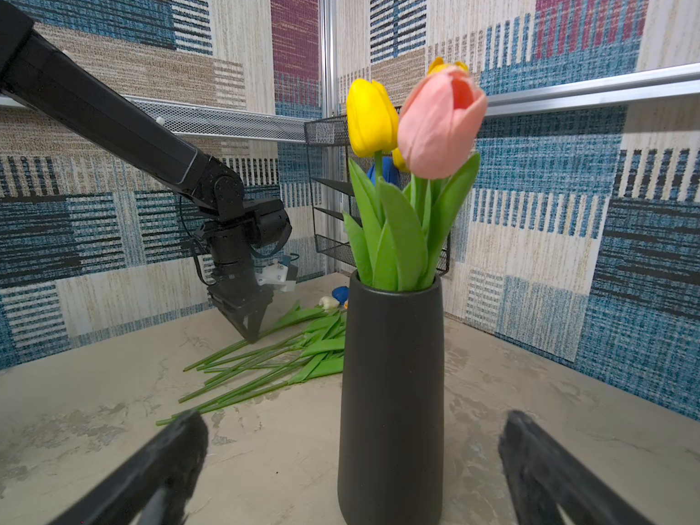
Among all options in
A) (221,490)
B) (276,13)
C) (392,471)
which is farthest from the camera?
(276,13)

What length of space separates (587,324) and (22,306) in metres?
0.969

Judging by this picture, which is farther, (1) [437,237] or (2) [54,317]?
(2) [54,317]

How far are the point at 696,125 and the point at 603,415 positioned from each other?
355 millimetres

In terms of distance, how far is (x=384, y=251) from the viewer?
7.82 inches

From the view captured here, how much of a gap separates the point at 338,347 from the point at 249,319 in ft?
0.521

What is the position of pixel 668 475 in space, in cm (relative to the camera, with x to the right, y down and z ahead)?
(33.2, 20.7, 32.1)

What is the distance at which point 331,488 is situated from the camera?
0.312 meters

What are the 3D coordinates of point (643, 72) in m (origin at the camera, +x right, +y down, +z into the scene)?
(0.343, -0.208, 0.352)

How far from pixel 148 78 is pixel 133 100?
7.4 cm

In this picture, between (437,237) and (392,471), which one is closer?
(437,237)

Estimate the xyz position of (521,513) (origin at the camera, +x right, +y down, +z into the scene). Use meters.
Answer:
(0.046, 0.063, 0.083)

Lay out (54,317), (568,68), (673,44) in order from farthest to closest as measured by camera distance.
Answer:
(54,317)
(568,68)
(673,44)

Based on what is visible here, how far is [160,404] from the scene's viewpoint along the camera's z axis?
42.4 centimetres

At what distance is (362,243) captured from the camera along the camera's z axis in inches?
8.54

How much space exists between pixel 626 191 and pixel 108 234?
2.910 ft

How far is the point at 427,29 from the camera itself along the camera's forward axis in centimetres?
59.5

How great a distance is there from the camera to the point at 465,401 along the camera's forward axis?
16.65 inches

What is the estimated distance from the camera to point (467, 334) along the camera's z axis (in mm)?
588

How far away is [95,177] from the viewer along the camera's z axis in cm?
58.0

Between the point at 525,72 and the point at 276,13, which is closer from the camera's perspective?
the point at 525,72

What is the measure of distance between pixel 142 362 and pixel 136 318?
204 mm

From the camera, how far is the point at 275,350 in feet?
1.753
